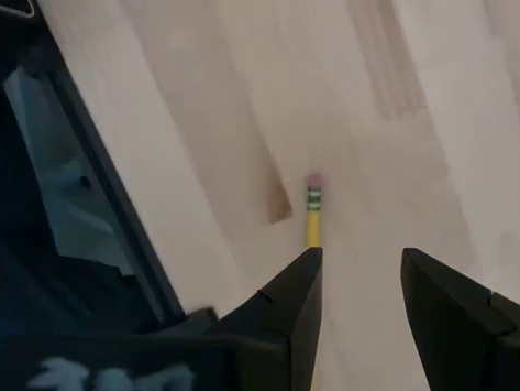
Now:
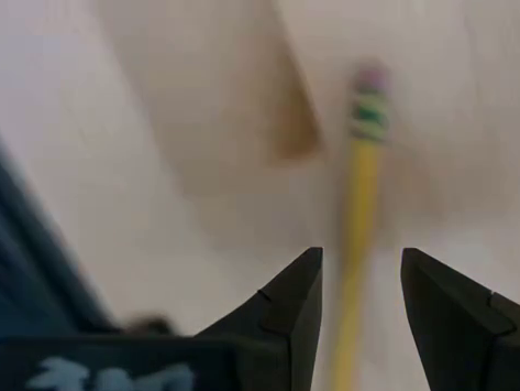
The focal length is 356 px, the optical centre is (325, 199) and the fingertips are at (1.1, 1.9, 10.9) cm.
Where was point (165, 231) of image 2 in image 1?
[214, 261]
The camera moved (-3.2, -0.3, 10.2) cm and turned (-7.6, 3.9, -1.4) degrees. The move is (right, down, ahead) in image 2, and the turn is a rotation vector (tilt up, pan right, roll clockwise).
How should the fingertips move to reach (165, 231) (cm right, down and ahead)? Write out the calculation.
Match in image 1: (214, 261)
Lens distortion: small
With the camera's turn undone = (214, 261) rotated by (7.6, -3.9, 1.4) degrees = (188, 211)
Parallax in x = 188 − 165 = 23 px
Pixels from centre = 188 − 325 = -137 px
Depth = (focal length × move right − pixels from centre × move ahead) ÷ parallax = (356 × (-3.2) − (-137) × 10.2) ÷ 23 = (-1139.2 − (-1397.4)) ÷ 23 = 258.2 ÷ 23 = 11.2 cm
Right of the camera = (x − centre x) × depth ÷ focal length = (165 − 325) × 11.2 ÷ 356 = -5.0 cm
Down from the camera = (y − centre y) × depth ÷ focal length = (231 − 199) × 11.2 ÷ 356 = 1.0 cm
Offset = (right, down, depth) − fingertips = (-5.0, 1.0, 11.2) − (1.1, 1.9, 10.9) = (-6.1, -0.9, 0.3) cm
Would closing now pinch that exact spot? no
